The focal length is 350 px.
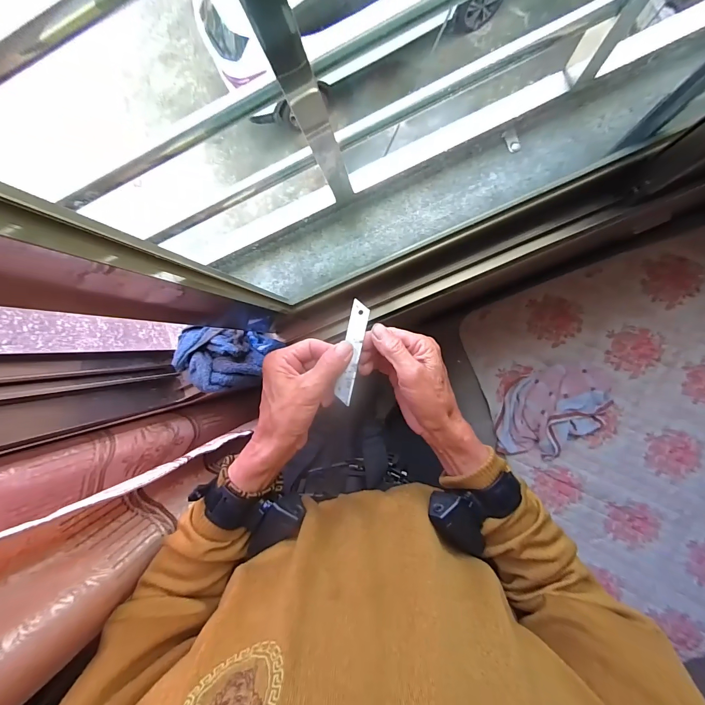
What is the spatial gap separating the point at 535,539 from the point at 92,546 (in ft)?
1.396

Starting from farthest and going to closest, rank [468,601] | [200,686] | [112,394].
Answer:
[112,394]
[468,601]
[200,686]

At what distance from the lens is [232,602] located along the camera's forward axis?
0.803 ft

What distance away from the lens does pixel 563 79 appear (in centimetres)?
47.5

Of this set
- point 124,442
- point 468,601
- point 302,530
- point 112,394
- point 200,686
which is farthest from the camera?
point 112,394

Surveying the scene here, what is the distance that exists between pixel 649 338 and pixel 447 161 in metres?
0.749

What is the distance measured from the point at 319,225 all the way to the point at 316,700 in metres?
0.562

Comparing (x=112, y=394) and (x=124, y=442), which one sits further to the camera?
(x=112, y=394)

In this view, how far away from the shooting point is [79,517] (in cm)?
32.8

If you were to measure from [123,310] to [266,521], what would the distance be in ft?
1.217

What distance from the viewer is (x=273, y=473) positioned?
343 millimetres

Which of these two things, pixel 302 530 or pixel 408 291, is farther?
pixel 408 291

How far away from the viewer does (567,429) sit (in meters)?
0.880

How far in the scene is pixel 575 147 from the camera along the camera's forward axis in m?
0.508

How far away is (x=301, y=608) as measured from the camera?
0.214m

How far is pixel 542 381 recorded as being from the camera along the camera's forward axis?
89.6 centimetres

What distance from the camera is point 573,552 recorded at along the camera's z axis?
0.343 metres

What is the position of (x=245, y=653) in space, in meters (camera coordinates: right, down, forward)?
(-0.060, 0.170, 0.196)

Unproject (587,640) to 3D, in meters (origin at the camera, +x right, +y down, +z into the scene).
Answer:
(0.186, 0.229, 0.275)

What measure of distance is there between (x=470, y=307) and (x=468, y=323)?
99 millimetres

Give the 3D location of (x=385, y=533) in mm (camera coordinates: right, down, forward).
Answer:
(29, 158, 303)

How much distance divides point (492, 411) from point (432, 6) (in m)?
0.850

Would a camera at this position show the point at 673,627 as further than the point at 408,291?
Yes
